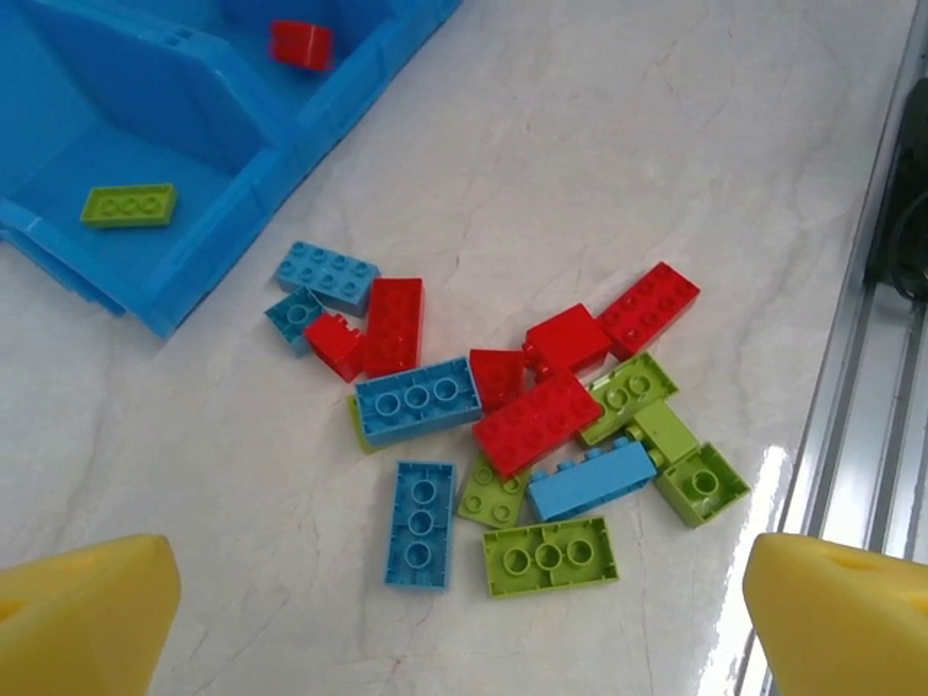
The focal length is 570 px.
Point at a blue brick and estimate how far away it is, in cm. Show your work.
Pixel: (421, 528)
Endpoints: (415, 587), (428, 463)
Apparent size = sqrt((428 - 415)**2 + (587 - 463)**2) = 125 px
Physical size ~ 6.3 cm
Depth = focal length * physical size / apparent size = 570 * 6.3 / 125 = 28.7 cm
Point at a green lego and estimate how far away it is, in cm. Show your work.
Pixel: (532, 558)
Endpoints: (485, 566), (610, 547)
Apparent size = sqrt((610 - 485)**2 + (566 - 547)**2) = 126 px
Physical size ~ 6.4 cm
Depth = focal length * physical size / apparent size = 570 * 6.4 / 126 = 29.0 cm
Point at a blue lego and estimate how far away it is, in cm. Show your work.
Pixel: (566, 493)
Endpoints: (533, 503), (646, 456)
Apparent size = sqrt((646 - 533)**2 + (503 - 456)**2) = 122 px
Physical size ~ 6.4 cm
Depth = focal length * physical size / apparent size = 570 * 6.4 / 122 = 29.9 cm
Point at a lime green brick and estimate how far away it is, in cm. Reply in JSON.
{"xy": [113, 206], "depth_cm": 41.2}
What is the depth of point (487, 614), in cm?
29.1
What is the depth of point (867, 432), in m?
0.322
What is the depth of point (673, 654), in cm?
27.7
